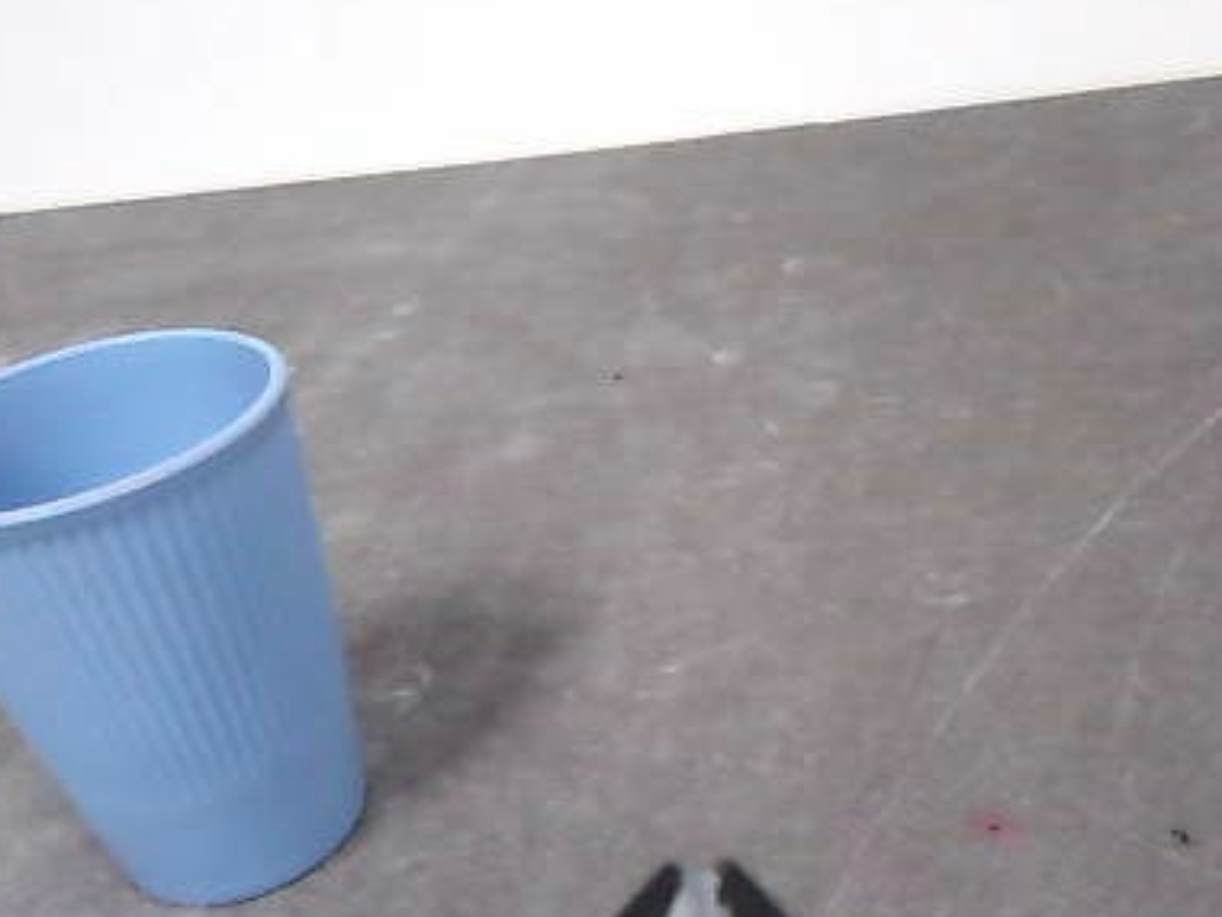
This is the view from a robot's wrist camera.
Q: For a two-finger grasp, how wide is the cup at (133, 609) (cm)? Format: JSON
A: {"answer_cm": 7.4}
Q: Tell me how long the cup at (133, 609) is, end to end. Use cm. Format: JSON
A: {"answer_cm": 12.3}
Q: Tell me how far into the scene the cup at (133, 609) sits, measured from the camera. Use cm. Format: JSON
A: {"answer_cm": 26.7}
